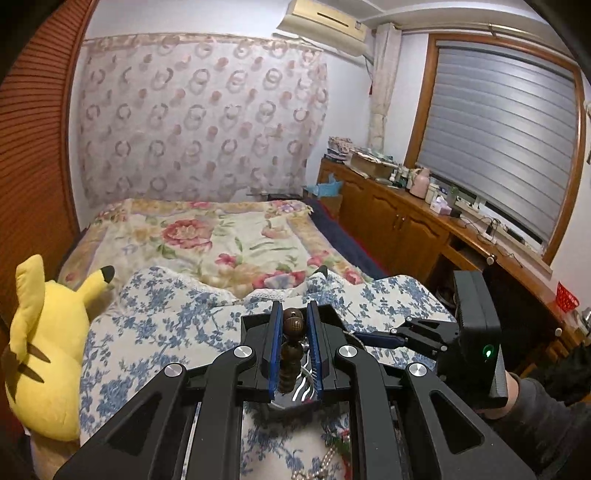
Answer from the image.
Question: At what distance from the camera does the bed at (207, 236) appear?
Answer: 3.4 feet.

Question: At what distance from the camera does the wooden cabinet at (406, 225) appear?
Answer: 4.7 feet.

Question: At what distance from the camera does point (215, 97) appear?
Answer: 4.9 feet.

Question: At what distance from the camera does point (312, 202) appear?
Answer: 5.4 feet.

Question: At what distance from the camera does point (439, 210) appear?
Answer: 4.3 feet.

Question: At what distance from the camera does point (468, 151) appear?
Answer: 4.2 feet.

